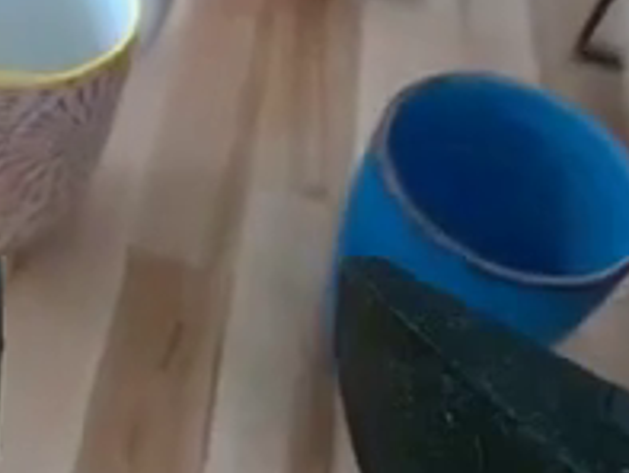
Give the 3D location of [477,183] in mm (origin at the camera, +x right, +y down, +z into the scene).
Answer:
(56, -20, 392)

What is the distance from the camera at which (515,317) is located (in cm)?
33.3

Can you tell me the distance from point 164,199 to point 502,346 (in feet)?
1.15

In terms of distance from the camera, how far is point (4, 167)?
1.115 ft

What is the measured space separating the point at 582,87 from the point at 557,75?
0.044ft

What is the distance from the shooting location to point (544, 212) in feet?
1.27

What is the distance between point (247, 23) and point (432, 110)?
174mm

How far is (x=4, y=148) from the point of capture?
0.33 metres

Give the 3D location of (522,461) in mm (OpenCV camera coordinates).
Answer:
(14, 15, 78)

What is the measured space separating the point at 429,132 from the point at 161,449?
0.470 feet

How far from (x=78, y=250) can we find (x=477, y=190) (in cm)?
15.2

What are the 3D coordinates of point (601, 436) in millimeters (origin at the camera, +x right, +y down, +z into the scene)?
(18, 13, 75)

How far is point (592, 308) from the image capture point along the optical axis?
0.34 metres

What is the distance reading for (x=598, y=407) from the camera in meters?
0.08

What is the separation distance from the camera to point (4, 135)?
32.6cm

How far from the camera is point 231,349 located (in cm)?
39.8

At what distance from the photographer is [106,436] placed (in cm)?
36.1

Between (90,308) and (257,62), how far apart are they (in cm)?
16.4
